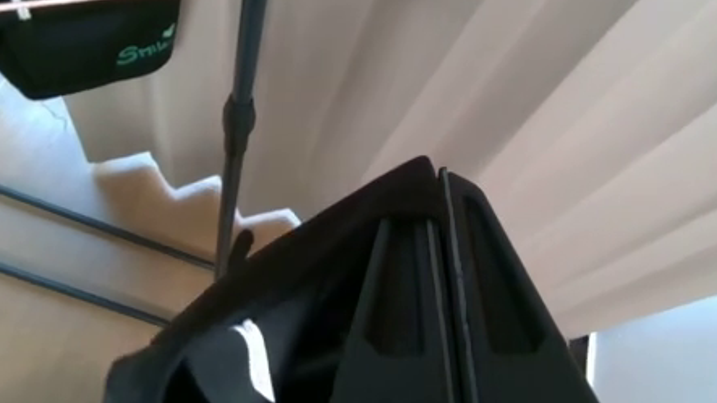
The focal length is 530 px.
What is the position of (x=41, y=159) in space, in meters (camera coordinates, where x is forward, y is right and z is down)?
(1.335, -0.772, -0.103)

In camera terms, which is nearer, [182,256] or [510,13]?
[510,13]

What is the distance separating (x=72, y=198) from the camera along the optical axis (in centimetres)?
131.9

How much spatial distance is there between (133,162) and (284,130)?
1.810 ft

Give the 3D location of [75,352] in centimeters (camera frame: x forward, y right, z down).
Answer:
(118.4, -61.8, 33.1)

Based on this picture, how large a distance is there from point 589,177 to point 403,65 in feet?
1.232

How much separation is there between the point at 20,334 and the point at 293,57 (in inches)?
34.03

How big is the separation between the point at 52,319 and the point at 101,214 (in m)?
0.268

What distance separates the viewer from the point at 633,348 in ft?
3.959

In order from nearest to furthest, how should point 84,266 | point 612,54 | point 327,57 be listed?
point 612,54, point 327,57, point 84,266

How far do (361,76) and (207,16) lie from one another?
25.7 centimetres

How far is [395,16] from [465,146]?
28.9 cm

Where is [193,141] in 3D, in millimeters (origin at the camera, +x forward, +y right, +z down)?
(1236, -375, -138)

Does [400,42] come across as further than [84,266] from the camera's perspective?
No

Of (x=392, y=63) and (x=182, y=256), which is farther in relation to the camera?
(x=182, y=256)

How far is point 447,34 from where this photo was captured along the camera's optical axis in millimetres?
732

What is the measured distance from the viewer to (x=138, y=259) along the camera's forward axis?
1299 millimetres

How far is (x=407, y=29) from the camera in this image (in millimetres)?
749

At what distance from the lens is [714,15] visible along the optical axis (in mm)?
571

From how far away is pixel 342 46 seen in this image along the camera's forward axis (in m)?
0.829

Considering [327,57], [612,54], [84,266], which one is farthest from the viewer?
[84,266]

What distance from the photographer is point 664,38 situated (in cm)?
61.6

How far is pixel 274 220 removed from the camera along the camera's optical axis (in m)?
1.432
